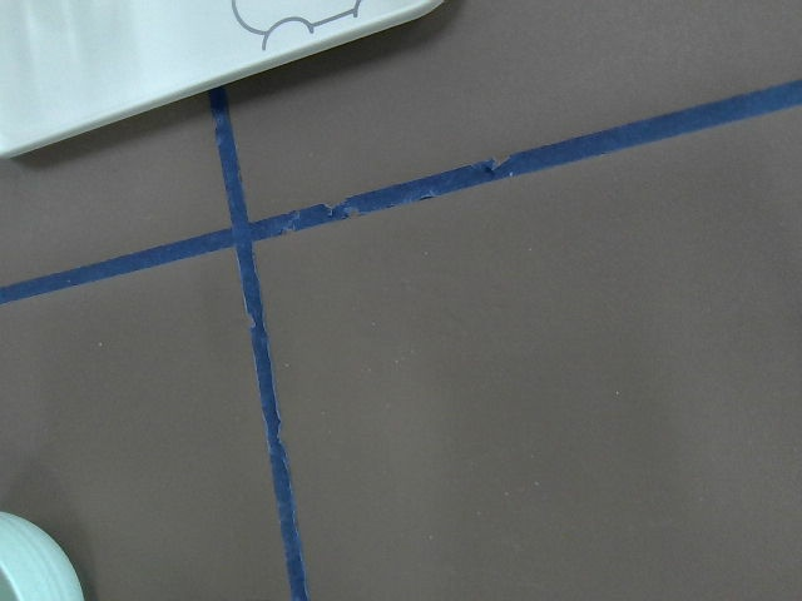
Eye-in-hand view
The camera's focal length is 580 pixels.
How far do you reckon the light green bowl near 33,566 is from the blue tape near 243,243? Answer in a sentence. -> Between the light green bowl near 33,566 and the blue tape near 243,243, the distance is 7.4 inches.
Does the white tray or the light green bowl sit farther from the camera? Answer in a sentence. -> Between the light green bowl and the white tray, the one that lies farther from the camera is the white tray.
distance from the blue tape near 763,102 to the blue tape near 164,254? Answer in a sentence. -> A string stretched from the blue tape near 763,102 to the blue tape near 164,254 would measure 11.3 inches.
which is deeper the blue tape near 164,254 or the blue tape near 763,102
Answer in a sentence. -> Given the blue tape near 164,254 and the blue tape near 763,102, the farther one from the lens is the blue tape near 164,254.
